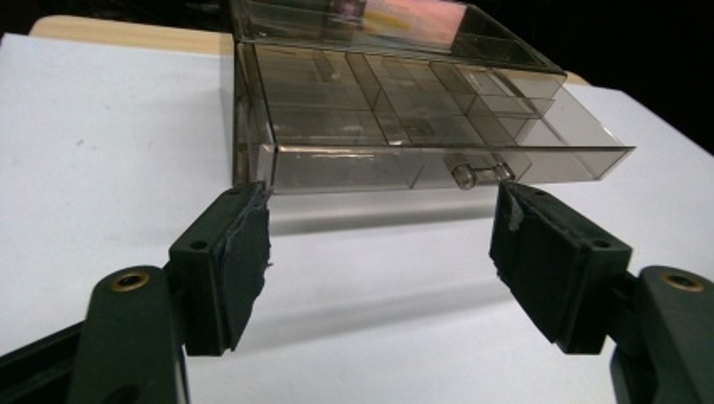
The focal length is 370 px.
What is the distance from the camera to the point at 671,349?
5.3cm

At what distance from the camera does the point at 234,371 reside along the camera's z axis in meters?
0.17

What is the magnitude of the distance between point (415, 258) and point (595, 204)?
215 millimetres

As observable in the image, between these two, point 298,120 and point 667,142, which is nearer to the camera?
point 298,120

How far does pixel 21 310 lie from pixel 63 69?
0.718 feet

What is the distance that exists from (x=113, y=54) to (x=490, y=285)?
0.37m

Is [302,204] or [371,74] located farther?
[302,204]

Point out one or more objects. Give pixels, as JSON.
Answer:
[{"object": "small clear knob", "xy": [463, 174]}]

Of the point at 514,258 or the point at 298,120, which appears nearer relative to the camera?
the point at 514,258

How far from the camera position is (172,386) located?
0.156 feet

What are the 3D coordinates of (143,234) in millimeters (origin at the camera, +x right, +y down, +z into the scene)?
(-123, 19, 211)

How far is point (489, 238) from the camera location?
27.3 centimetres

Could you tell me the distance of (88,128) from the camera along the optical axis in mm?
257

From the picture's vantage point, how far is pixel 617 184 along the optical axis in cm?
38.3

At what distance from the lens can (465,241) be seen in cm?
26.4

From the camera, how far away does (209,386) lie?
0.17m

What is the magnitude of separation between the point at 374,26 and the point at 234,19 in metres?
0.16

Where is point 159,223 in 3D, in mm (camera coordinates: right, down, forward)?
(-118, 13, 219)
